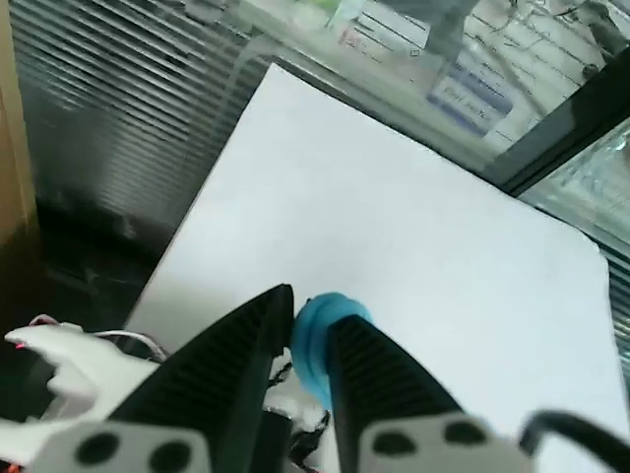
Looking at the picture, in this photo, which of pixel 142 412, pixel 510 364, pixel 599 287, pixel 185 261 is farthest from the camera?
pixel 599 287

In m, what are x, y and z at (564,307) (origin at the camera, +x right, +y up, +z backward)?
(0.376, -0.111, -0.699)

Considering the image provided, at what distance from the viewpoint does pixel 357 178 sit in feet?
2.003

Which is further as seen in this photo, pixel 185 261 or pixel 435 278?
pixel 435 278

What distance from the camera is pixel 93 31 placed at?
67.5cm

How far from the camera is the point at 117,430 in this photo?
75 mm

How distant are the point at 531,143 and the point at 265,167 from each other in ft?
1.390

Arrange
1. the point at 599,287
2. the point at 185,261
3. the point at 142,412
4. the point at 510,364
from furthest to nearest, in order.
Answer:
1. the point at 599,287
2. the point at 510,364
3. the point at 185,261
4. the point at 142,412

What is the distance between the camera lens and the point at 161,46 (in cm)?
67.9

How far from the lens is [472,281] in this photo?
0.623 meters

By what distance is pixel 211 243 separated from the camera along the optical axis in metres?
0.452

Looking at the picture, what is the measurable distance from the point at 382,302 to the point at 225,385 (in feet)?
1.459

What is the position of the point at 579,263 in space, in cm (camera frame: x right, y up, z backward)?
(44.2, -4.6, -77.5)

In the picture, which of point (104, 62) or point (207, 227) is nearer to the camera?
point (207, 227)

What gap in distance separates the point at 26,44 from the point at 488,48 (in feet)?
2.336

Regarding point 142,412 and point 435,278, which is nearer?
point 142,412

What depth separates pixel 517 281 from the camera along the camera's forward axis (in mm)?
671

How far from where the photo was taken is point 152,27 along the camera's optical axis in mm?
658

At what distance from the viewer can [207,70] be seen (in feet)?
2.282

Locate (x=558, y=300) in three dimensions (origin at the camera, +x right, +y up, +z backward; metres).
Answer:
(0.367, -0.099, -0.700)

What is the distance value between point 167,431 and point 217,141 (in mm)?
763

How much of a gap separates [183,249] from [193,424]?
0.373 meters

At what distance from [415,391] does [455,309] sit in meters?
0.513
